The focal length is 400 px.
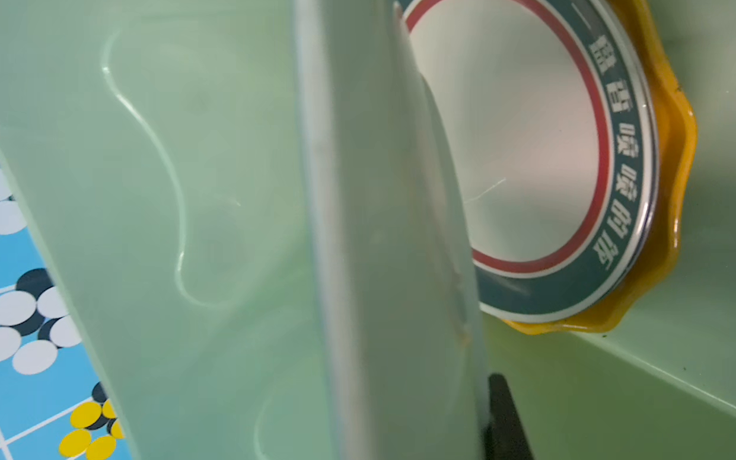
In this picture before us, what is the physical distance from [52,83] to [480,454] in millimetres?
210

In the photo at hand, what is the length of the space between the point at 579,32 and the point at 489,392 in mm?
114

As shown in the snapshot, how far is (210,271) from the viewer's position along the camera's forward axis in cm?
24.8

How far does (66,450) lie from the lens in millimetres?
590

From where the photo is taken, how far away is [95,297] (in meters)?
0.224

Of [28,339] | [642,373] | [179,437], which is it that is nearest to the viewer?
[642,373]

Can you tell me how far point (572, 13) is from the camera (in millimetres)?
122

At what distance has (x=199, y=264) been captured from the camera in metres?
0.243

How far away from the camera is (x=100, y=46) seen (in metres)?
0.189

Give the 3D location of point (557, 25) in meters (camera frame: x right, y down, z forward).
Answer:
(0.069, -0.070, 0.128)

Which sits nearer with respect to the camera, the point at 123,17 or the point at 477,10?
the point at 477,10

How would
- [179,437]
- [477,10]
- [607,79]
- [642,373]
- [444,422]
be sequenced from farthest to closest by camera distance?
[179,437]
[642,373]
[477,10]
[607,79]
[444,422]

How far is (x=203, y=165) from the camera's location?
0.748 ft

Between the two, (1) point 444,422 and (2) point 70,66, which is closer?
(1) point 444,422

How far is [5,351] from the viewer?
548mm

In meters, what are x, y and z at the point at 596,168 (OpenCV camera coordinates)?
(0.087, -0.021, 0.136)

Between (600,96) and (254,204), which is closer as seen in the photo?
(600,96)

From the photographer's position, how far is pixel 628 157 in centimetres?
12.4

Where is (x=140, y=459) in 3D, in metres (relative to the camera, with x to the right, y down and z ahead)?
(-0.103, 0.098, 0.229)

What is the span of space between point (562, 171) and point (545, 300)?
0.191 ft

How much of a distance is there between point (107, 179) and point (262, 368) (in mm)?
121

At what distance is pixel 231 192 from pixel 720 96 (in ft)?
0.778

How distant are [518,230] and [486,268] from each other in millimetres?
31
